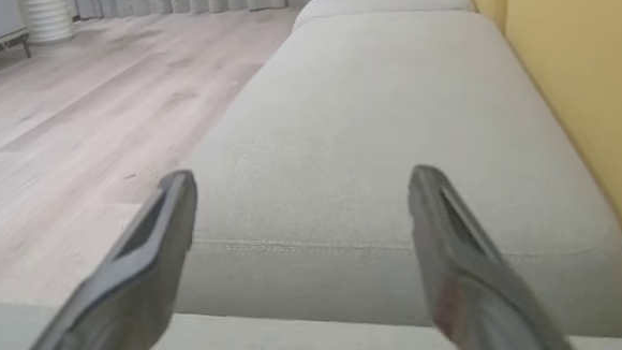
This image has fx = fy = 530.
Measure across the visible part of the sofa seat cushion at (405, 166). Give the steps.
Actual size ≈ 51.3 cm
Edges: (191, 155), (590, 176)
Size in pixels = √((590 − 191)² + (176 − 155)²) = 400 px
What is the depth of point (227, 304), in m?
0.58
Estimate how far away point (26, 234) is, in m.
1.27
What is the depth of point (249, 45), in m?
2.82
